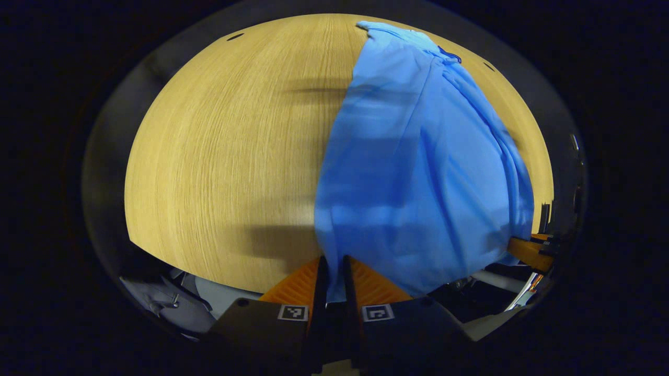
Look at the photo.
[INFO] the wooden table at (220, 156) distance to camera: 15cm
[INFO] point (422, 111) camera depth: 15cm
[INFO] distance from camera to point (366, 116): 15cm
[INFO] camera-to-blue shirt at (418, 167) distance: 15cm
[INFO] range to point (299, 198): 15cm
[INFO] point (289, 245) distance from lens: 15cm
